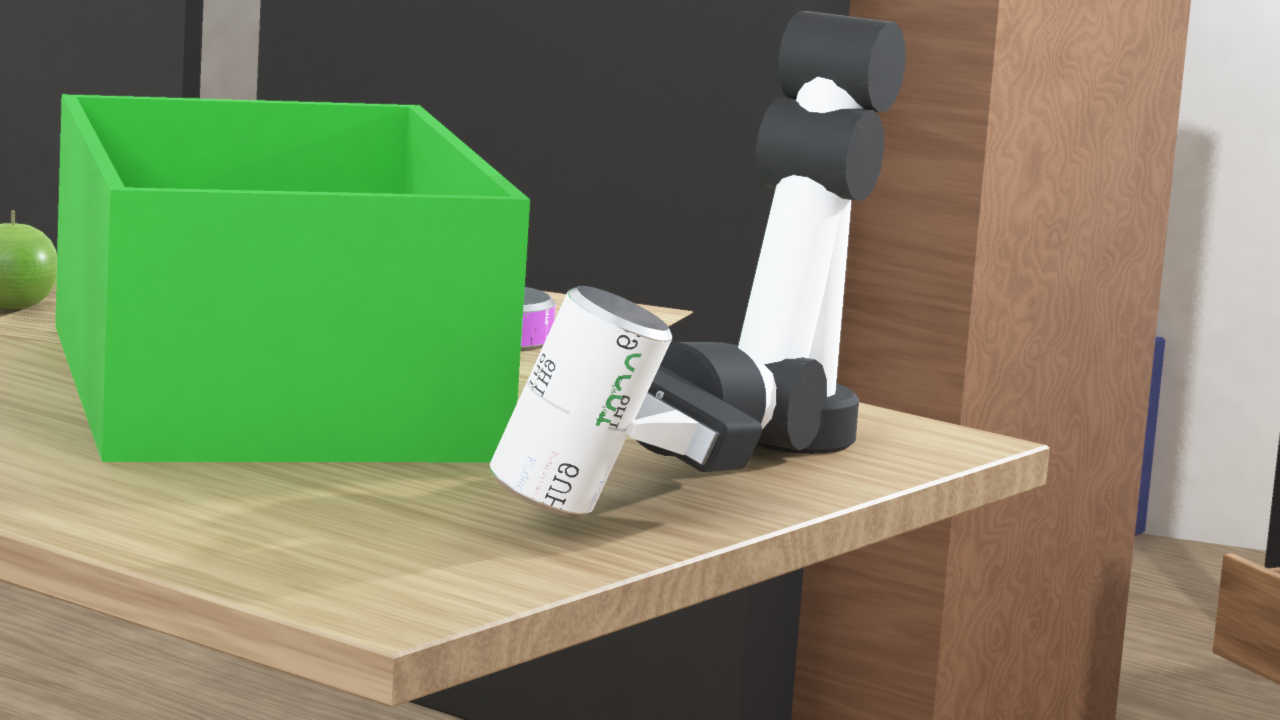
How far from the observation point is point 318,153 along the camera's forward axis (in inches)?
92.53

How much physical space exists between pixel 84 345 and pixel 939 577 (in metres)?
1.463

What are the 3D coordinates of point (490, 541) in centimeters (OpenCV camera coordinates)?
(-8.7, 10.6, 187.2)

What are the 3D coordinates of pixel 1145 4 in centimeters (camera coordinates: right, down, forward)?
(54.9, -38.6, 349.9)

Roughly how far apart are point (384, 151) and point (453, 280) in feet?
1.219

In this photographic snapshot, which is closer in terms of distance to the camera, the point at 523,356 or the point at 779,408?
the point at 779,408

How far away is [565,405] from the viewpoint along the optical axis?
6.054 feet

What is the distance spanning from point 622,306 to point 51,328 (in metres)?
0.624

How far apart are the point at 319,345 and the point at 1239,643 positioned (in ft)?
4.973

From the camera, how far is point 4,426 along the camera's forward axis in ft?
6.738

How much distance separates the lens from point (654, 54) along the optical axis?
3376 millimetres

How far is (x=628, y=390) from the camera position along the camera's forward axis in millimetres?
1849

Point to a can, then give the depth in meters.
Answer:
[580, 401], 1.843 meters

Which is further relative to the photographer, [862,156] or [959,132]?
[959,132]

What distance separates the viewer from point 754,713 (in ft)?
11.344

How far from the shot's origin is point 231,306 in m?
1.981

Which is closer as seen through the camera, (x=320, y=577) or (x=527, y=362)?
(x=320, y=577)

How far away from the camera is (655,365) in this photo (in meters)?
1.857
